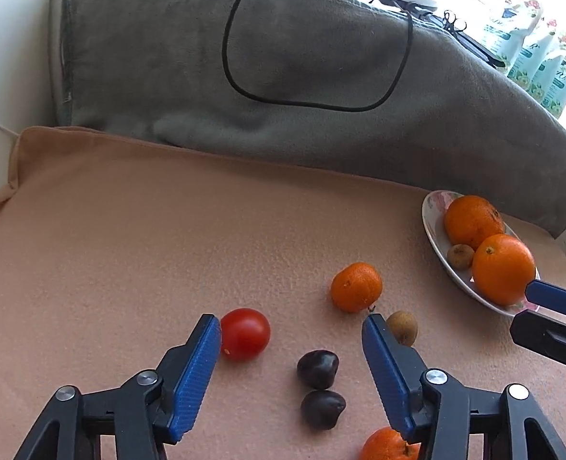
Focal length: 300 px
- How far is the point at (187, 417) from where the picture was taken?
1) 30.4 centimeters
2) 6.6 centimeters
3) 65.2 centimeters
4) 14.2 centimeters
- 2)
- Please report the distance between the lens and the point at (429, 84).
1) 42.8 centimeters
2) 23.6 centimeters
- 2)
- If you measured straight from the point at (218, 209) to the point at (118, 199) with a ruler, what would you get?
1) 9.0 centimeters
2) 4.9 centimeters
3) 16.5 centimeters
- 1)
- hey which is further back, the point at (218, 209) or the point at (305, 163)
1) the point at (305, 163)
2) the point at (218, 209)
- 1)
